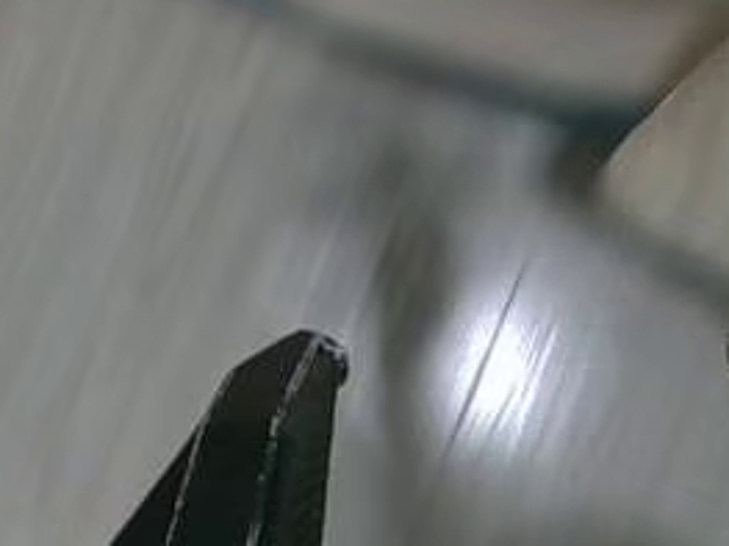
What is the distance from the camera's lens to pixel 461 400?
677 millimetres

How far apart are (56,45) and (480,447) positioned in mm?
350

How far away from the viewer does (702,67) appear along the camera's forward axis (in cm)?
34.5

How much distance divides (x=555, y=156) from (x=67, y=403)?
12.82 inches

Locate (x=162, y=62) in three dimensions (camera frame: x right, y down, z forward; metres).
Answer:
(-0.120, -0.127, 0.687)

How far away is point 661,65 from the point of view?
0.391 m

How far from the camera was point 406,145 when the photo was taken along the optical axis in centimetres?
67.3

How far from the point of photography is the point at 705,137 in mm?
345

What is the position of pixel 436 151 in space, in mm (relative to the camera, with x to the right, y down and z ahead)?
(44, -73, 671)

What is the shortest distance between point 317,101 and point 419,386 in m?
0.182

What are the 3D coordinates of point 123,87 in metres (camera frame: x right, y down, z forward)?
(-0.143, -0.111, 0.688)

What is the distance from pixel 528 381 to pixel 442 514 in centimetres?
9.4

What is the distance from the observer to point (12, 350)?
2.262 feet

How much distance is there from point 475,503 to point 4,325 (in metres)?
0.299

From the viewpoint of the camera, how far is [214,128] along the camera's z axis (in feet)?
2.245

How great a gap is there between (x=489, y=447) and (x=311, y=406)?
23.06 inches

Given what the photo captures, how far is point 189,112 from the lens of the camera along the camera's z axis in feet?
2.249

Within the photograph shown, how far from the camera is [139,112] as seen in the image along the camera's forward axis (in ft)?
2.254
